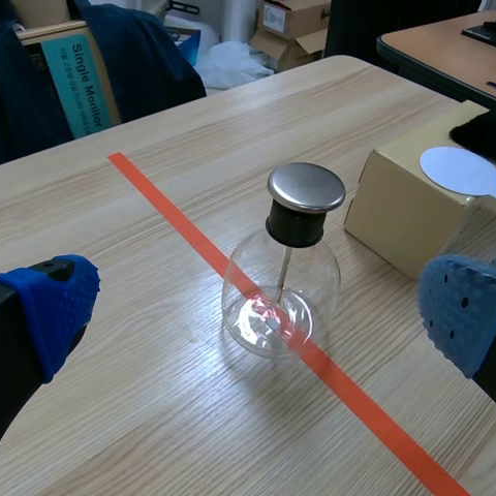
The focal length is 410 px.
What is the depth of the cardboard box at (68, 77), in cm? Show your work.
Actual size ≈ 8.1 cm
Edge pixels: (50, 87), (102, 61)
Size in the image = √((102 − 50)² + (87 − 61)²) = 58 px
Depth = focal length × actual size / size in the image = 410 × 8.1 / 58 = 57.3 cm
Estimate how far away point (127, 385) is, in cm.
32.2
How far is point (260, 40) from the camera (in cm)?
226.8
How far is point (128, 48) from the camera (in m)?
0.574
